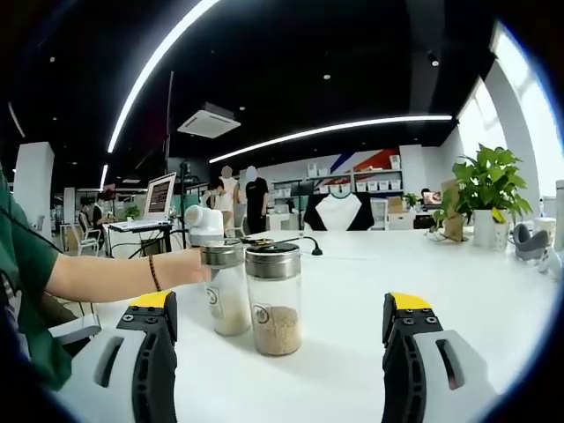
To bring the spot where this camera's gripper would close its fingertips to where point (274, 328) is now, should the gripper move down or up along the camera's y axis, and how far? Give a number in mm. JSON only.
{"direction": "down", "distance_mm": 56}

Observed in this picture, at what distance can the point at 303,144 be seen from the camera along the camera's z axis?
5068 millimetres

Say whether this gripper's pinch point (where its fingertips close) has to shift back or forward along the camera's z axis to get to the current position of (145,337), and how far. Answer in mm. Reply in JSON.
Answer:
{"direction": "back", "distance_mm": 80}

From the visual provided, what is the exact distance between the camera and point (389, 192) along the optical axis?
414.2cm

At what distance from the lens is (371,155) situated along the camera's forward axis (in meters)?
4.50

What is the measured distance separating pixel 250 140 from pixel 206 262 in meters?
4.61

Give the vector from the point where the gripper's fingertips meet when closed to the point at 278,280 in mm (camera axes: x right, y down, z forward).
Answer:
(-12, 4, 25)

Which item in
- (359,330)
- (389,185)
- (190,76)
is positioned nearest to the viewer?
(359,330)

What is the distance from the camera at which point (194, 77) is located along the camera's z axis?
185.0 cm

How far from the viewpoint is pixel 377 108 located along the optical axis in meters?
2.87

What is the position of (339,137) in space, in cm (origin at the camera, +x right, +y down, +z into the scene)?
(160.6, -199.4, 453.8)

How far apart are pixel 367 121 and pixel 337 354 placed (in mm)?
3842

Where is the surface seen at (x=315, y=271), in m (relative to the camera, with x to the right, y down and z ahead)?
(0.088, 0.148, 0.434)

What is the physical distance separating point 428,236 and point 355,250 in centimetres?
44.9

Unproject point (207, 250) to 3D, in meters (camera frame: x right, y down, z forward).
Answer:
(-0.081, 0.044, 0.194)

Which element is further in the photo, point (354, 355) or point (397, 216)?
point (397, 216)

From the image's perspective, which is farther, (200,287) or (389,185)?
(389,185)

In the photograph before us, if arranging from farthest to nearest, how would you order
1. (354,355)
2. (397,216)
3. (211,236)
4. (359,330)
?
(397,216) > (211,236) > (359,330) > (354,355)

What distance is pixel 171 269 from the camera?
27.7 cm

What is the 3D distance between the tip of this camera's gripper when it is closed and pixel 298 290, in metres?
0.04

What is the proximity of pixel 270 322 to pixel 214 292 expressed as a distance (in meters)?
0.08

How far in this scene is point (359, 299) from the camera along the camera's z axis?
0.886ft

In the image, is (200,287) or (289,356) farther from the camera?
(200,287)

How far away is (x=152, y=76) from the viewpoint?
1.49m

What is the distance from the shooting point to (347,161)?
4875 millimetres

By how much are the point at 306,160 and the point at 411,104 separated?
346.1cm

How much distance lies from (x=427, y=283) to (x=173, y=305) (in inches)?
15.90
